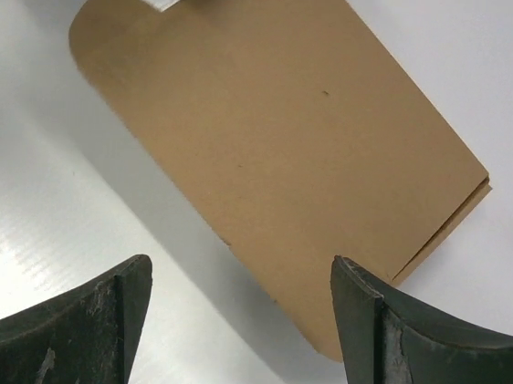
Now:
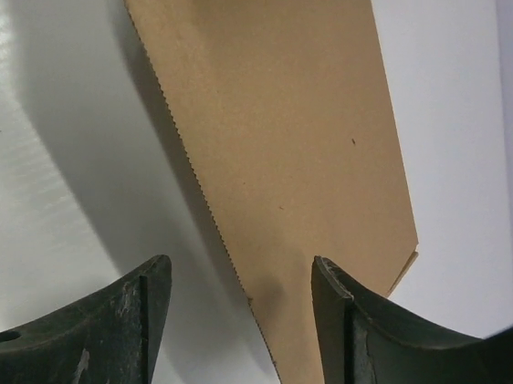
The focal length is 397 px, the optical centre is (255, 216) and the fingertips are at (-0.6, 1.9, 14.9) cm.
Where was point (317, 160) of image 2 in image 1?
[284, 124]
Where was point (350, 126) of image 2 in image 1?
[316, 81]
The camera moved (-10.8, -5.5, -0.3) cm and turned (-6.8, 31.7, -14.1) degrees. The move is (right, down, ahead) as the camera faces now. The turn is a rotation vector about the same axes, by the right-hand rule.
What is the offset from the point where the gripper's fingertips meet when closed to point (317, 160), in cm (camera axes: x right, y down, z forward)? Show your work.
Same point in image 1: (284, 124)
Lens distortion: small
Without the rotation = (284, 124) rotated by (6.8, -31.7, 14.1) degrees = (81, 41)
Parallax in x = 81 − 317 = -236 px
Pixels from centre = 81 − 255 = -174 px
Depth = (focal length × move right − pixels from centre × move ahead) ÷ parallax = (397 × (-10.8) − (-174) × (-0.3)) ÷ (-236) = (-4287.6 − 52.2) ÷ (-236) = -4339.8 ÷ (-236) = 18.4 cm
Right of the camera = (x − centre x) × depth ÷ focal length = (317 − 255) × 18.4 ÷ 397 = 2.9 cm
Down from the camera = (y − centre y) × depth ÷ focal length = (160 − 216) × 18.4 ÷ 397 = -2.6 cm
Offset = (right, down, depth) − fingertips = (2.9, -2.6, 18.4) − (-0.6, 1.9, 14.9) = (3.5, -4.5, 3.5) cm
Between the fingers? no
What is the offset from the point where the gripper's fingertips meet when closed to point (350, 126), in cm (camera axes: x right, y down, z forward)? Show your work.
Same point in image 1: (316, 81)
Lens distortion: small
Without the rotation = (316, 81) rotated by (6.8, -31.7, 14.1) degrees = (129, 9)
Parallax in x = 129 − 350 = -221 px
Pixels from centre = 129 − 255 = -126 px
Depth = (focal length × move right − pixels from centre × move ahead) ÷ parallax = (397 × (-10.8) − (-126) × (-0.3)) ÷ (-221) = (-4287.6 − 37.8) ÷ (-221) = -4325.4 ÷ (-221) = 19.6 cm
Right of the camera = (x − centre x) × depth ÷ focal length = (350 − 255) × 19.6 ÷ 397 = 4.7 cm
Down from the camera = (y − centre y) × depth ÷ focal length = (126 − 216) × 19.6 ÷ 397 = -4.4 cm
Offset = (right, down, depth) − fingertips = (4.7, -4.4, 19.6) − (-0.6, 1.9, 14.9) = (5.3, -6.3, 4.7) cm
Between the fingers? no
